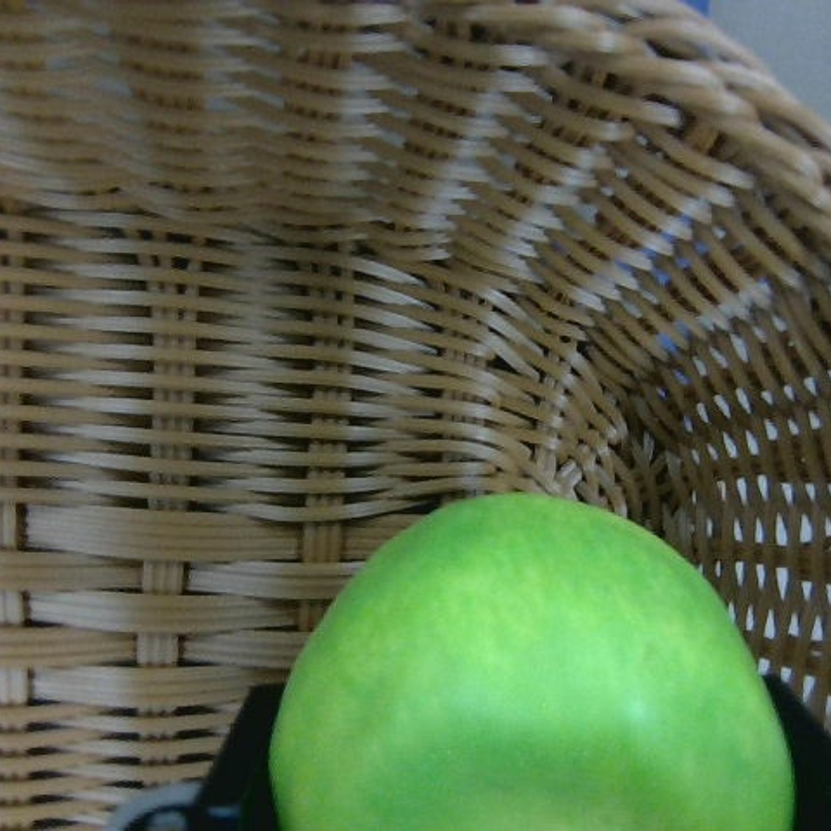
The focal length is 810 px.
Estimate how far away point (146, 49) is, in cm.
13.7
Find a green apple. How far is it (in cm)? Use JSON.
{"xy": [527, 676], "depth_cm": 11.4}
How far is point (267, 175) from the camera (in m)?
0.165
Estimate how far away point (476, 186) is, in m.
0.168
